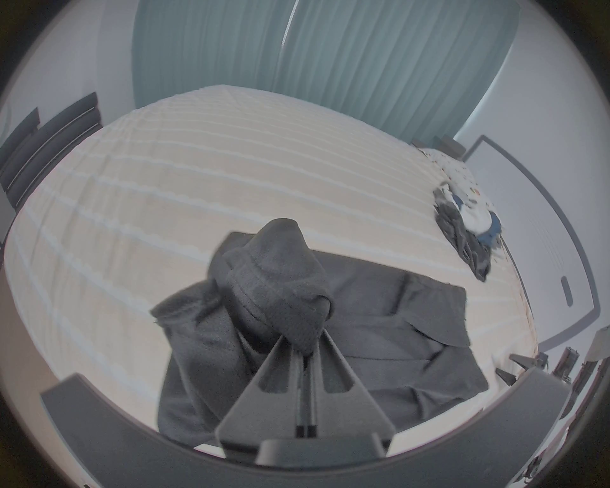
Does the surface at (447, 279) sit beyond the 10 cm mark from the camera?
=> Yes.
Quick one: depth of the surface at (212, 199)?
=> 21.9 cm.
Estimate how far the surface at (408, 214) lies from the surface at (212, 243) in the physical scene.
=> 41.2 cm.
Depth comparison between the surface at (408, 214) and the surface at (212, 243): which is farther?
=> The surface at (408, 214).
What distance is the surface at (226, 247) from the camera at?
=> 18.5 cm.
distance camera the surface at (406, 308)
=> 19.6 cm.
